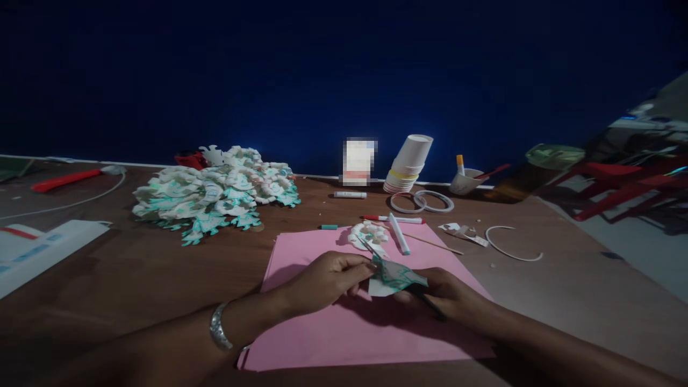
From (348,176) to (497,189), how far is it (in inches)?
15.71

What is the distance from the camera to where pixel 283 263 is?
11.17 inches

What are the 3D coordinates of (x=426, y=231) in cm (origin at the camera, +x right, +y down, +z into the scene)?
(18.4, 10.2, 35.7)

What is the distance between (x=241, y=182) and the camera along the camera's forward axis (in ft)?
1.21

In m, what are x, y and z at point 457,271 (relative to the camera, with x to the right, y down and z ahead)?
(0.200, 0.171, 0.288)

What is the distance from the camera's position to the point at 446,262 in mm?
300

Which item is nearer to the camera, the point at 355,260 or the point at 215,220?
the point at 355,260

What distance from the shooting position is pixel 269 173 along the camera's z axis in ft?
1.46

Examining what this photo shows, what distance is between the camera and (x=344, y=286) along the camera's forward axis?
0.609 ft

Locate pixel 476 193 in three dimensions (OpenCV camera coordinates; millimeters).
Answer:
(383, -7, 476)

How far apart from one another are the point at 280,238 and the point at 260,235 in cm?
4.1

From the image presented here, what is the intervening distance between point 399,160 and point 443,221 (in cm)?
20.6

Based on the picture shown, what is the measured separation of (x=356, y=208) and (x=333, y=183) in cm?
13.6

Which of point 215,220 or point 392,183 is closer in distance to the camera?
point 215,220

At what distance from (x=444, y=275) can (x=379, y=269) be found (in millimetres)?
78

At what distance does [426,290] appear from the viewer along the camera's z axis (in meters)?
0.20

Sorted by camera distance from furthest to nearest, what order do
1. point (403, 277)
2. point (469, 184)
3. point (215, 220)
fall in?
point (469, 184) > point (215, 220) > point (403, 277)

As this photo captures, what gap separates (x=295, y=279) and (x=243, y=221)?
22.6 centimetres

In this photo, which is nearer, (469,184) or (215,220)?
(215,220)

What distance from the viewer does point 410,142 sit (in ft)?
1.17

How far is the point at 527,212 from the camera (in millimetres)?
419

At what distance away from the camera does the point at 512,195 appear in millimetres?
441

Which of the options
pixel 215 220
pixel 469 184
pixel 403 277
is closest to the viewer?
pixel 403 277
